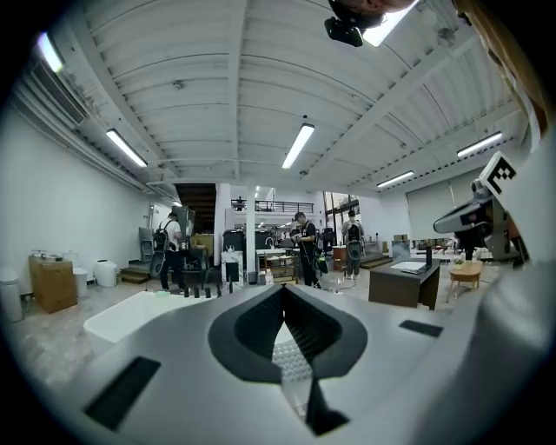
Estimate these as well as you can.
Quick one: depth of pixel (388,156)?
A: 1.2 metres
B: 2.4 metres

B

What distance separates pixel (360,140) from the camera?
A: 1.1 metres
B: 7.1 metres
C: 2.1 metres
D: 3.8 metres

C

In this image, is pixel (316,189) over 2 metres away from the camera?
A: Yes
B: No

A

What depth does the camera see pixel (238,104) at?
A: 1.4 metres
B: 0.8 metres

A

